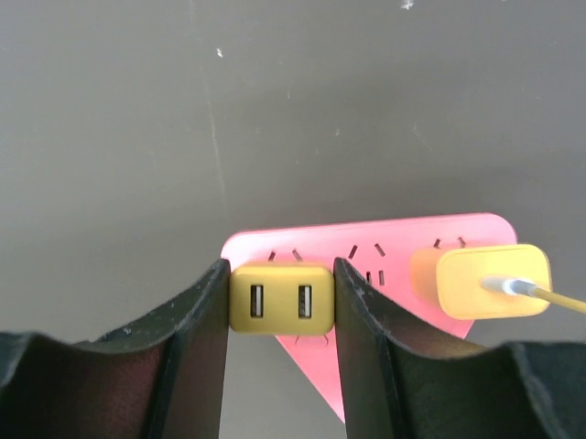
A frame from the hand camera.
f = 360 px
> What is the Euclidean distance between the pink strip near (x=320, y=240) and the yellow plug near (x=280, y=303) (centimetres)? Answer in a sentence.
The straight-line distance between the pink strip near (x=320, y=240) and the yellow plug near (x=280, y=303) is 7.2 cm.
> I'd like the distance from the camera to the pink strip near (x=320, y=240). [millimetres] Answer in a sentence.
The estimated depth of the pink strip near (x=320, y=240) from the camera is 196 mm.
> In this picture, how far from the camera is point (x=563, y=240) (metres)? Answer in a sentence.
Looking through the camera, point (x=563, y=240) is about 0.209 m away.
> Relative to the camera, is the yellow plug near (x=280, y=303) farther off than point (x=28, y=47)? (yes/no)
No.
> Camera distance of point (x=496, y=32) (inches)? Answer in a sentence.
The z-distance from the camera to point (x=496, y=32) is 7.6 in.
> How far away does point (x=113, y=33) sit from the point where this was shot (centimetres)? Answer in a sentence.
The depth of point (x=113, y=33) is 20.2 cm.
